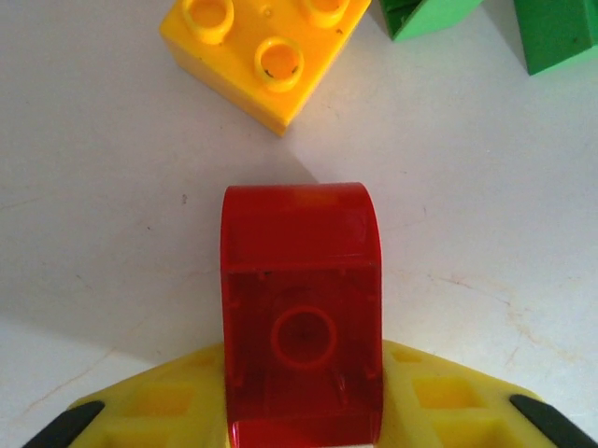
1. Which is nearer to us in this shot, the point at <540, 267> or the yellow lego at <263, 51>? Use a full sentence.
The point at <540, 267> and the yellow lego at <263, 51> differ in depth, and the closer of them is the yellow lego at <263, 51>.
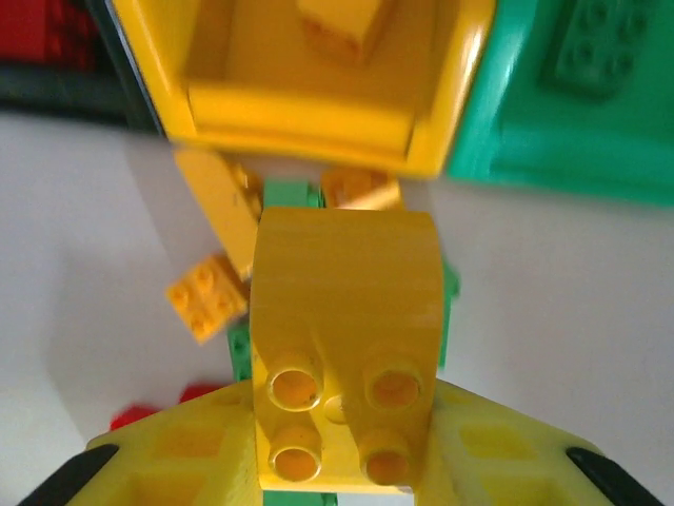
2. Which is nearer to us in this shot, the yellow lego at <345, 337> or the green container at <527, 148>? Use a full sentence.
The yellow lego at <345, 337> and the green container at <527, 148> differ in depth, and the closer of them is the yellow lego.
